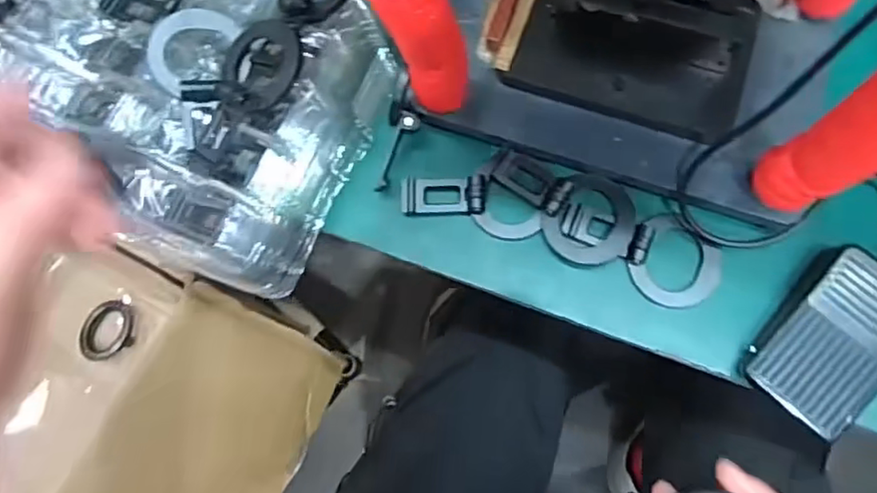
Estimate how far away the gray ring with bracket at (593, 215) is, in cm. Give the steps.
Edges: (540, 221), (636, 221)
Real span ≈ 6.0 cm
Span in pixels = 636 - 540 = 96 px
Focal length ≈ 630 px
Depth = focal length · real span / span in pixels = 630 · 6.0 / 96 = 39.4 cm
